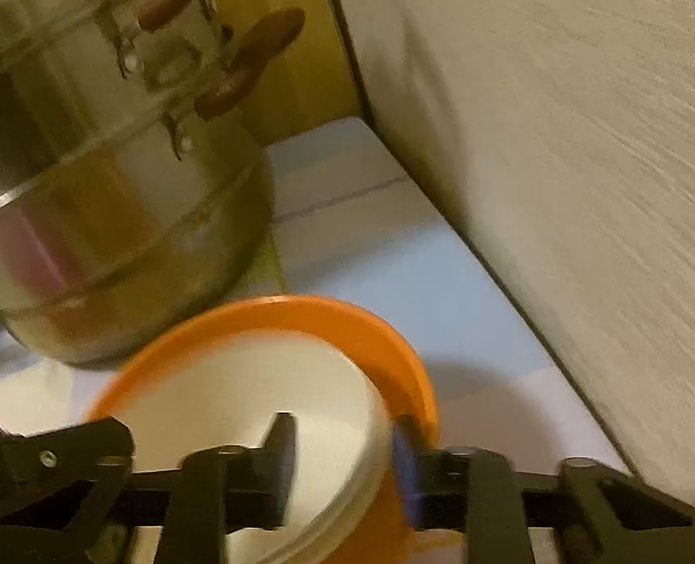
Operator: What's the camera's distance to pixel (617, 55)? Reply in plain English.
Robot: Along the camera's viewing axis, pixel (617, 55) is 14.3 cm out.
Operator: What is the Euclidean distance between pixel (617, 55) and pixel (484, 406)? Reply in plain English.
Robot: The vector from pixel (617, 55) to pixel (484, 406) has a length of 17.5 cm.
Operator: Please tell me the depth of pixel (96, 387) as seen from the camera. Reply in plain English.
Robot: The distance from the camera to pixel (96, 387) is 34.8 cm.
Operator: Depth of pixel (101, 544) from the viewer? Reply in plain English.
Robot: Seen from the camera, pixel (101, 544) lies at a depth of 6.0 cm.
Operator: Find the distance between pixel (288, 60) and the camera. Reply in plain English.
Robot: The camera sees pixel (288, 60) at a depth of 52.6 cm.
Operator: Along the viewing direction, how far away is pixel (484, 406)? Reply in plain English.
Robot: Pixel (484, 406) has a depth from the camera of 25.6 cm.
Operator: Along the viewing direction, how far away is pixel (211, 31)? Reply in plain English.
Robot: Pixel (211, 31) lies at roughly 31.5 cm from the camera.
